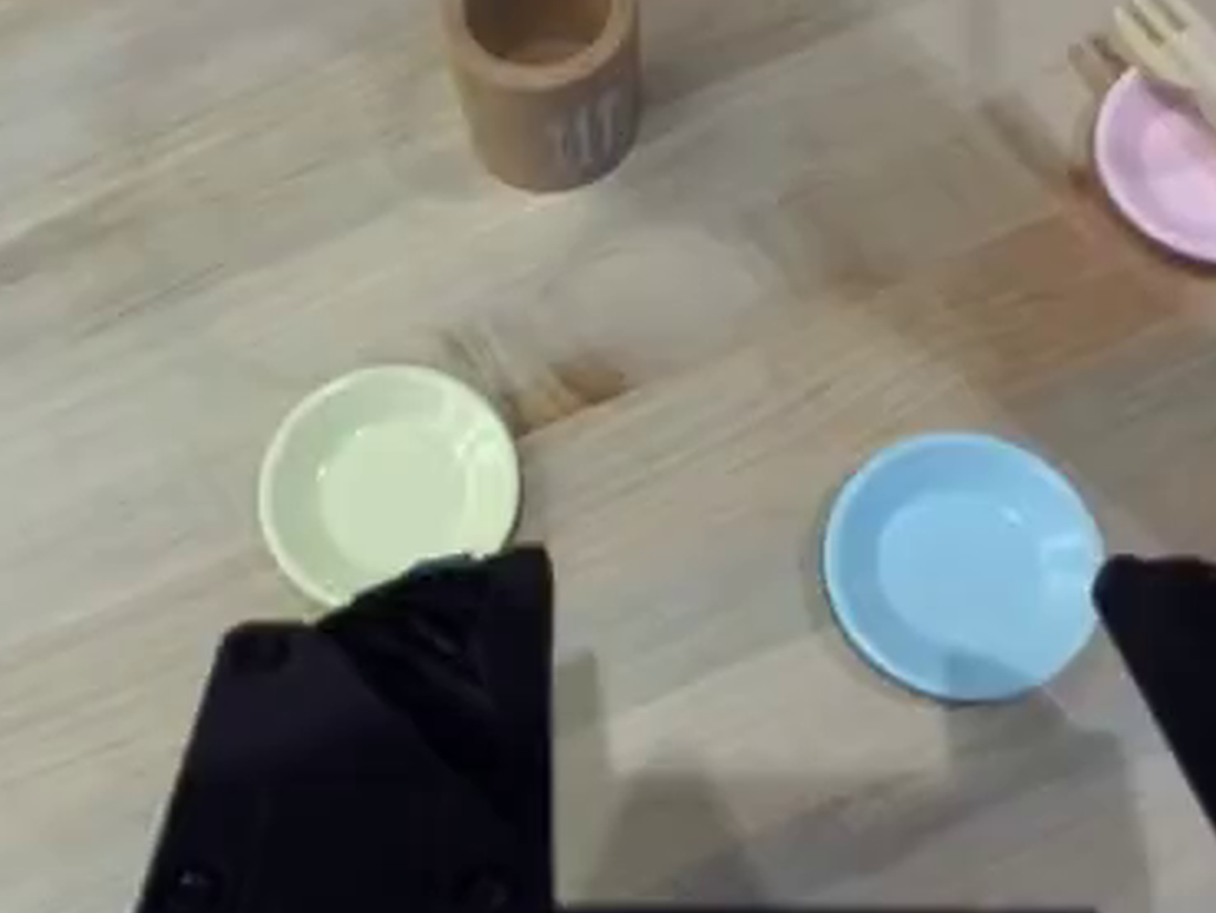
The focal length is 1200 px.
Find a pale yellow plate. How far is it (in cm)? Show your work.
Location: (387, 472)
Opposite edges: (261, 517), (507, 433)
Size in the image = √((507 - 261)² + (517 - 433)²) = 260 px
Real size ≈ 7.9 cm
Distance = focal length · real size / size in the image = 1200 · 7.9 / 260 = 36.5 cm
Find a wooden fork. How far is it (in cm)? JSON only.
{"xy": [1171, 41], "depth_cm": 38.0}
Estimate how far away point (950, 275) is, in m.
0.38
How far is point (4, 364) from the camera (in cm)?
39.5
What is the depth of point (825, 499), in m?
0.36
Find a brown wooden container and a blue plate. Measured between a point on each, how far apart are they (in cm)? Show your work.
Brown wooden container: pixel (542, 4), depth ≈ 38.1 cm
Blue plate: pixel (957, 535), depth ≈ 35.4 cm
Difference in the image plane ≈ 20.8 cm
Depth difference = 38.1 - 35.4 = 2.7 cm
Straight-line distance = √(difference in the image plane² + depth difference²) = √(20.8² + 2.7²) = 21.0 cm
